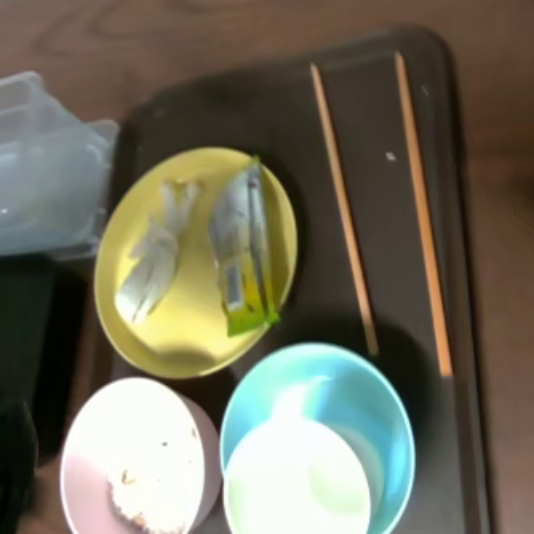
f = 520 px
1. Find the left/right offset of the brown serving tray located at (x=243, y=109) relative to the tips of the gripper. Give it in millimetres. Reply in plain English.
The TCP must translate sideways to align with the brown serving tray, by 34 mm left.
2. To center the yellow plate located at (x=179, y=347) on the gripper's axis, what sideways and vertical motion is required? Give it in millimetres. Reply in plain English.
The in-plane displacement from the gripper axis to the yellow plate located at (x=179, y=347) amounts to 80 mm left and 165 mm down.
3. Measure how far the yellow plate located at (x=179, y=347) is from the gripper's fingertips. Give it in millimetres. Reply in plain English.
The distance from the fingertips to the yellow plate is 323 mm.
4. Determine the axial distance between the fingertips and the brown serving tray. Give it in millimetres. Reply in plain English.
For the fingertips to be even with the brown serving tray, the arm must advance 385 mm.
